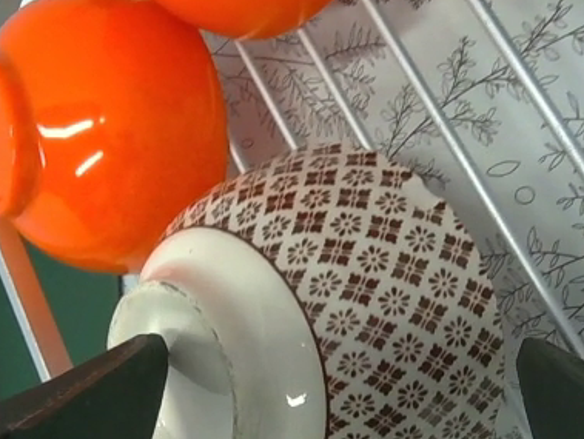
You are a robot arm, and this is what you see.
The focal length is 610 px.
range to the spot at pixel (173, 177) ... 19.2 centimetres
range to the spot at pixel (233, 221) ... 14.8 centimetres
range to the spot at pixel (296, 262) ... 13.5 centimetres
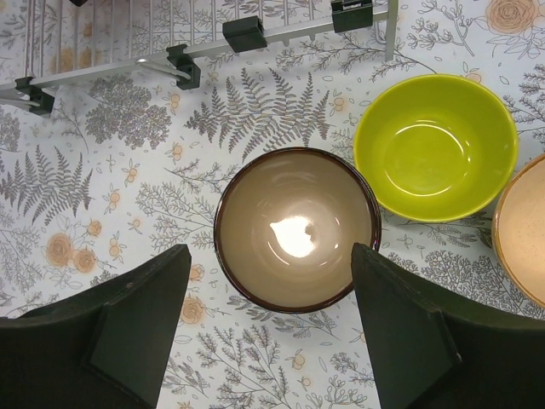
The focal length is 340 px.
range to the spot at pixel (251, 329) ... 32.4 centimetres
range to the spot at pixel (530, 280) ... 23.1 centimetres
range to the spot at pixel (171, 208) ... 36.1 centimetres
